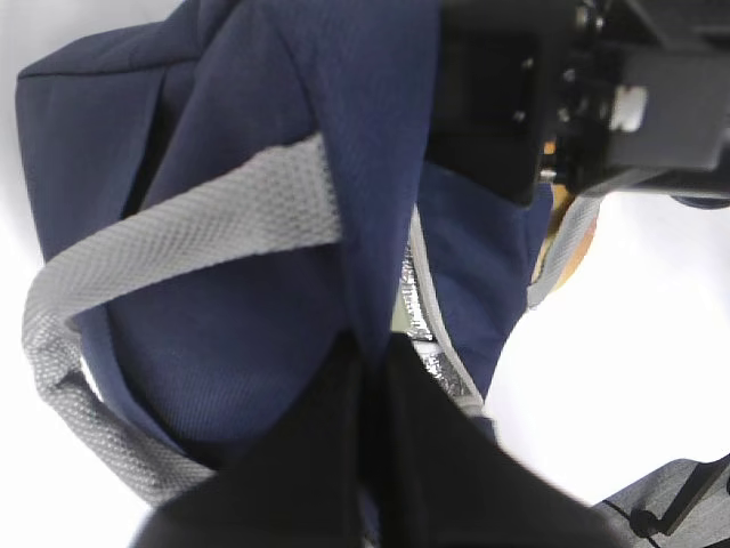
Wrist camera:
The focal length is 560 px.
**What depth would a depth sensor at the camera report for the point at <660, 238>? (Unit: centimeters) A rough figure will do. Reply in plain English.**
The depth is 40 cm.

**Is the point at <533, 498> or the point at <76, 464> the nearer one? Reply in plain English.**
That's the point at <533, 498>.

**Out of the point at <338, 338> and the point at <403, 500>, which is closer in? Reply in plain English.**
The point at <403, 500> is closer to the camera.

**Given 65 cm, is the point at <680, 440> nearer the camera than that? Yes or no?**
Yes

**Taking depth into account, what's the distance between the point at <338, 338> and the point at <533, 498>? (Unit: centimeters) A rough figure will do. Reply in plain English.**
I get 6 cm.

